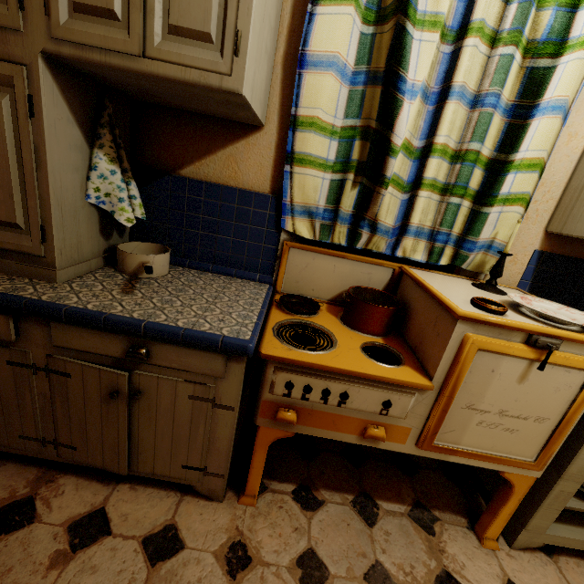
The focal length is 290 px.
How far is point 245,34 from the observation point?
2.72ft

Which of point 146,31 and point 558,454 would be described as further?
point 558,454

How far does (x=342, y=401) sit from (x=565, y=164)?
1.49 meters

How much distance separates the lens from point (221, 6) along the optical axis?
0.82 m

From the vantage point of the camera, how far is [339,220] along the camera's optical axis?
56.7 inches

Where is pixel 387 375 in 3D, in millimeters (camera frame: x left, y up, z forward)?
(-333, -292, 1021)

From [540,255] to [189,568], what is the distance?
2.06 meters

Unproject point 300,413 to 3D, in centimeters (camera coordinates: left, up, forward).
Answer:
(-3, -46, 111)

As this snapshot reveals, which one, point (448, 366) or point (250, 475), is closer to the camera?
point (448, 366)

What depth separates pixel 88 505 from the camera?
116cm

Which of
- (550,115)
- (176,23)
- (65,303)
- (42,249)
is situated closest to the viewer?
(176,23)

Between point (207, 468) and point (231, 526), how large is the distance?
0.25 m

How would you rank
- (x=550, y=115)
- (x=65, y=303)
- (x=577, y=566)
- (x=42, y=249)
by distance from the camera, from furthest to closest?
(x=577, y=566)
(x=550, y=115)
(x=42, y=249)
(x=65, y=303)

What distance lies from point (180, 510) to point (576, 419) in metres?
1.55

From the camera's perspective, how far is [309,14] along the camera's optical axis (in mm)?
1142

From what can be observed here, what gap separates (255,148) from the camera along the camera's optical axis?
138cm

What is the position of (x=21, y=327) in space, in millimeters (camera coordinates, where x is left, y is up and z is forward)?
(935, -121, 1009)

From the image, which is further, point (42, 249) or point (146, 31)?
point (42, 249)

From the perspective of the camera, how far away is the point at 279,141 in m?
1.37

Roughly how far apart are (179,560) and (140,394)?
2.00 feet

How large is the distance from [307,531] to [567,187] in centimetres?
194

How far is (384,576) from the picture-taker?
3.70ft

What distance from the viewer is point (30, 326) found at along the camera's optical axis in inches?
39.6
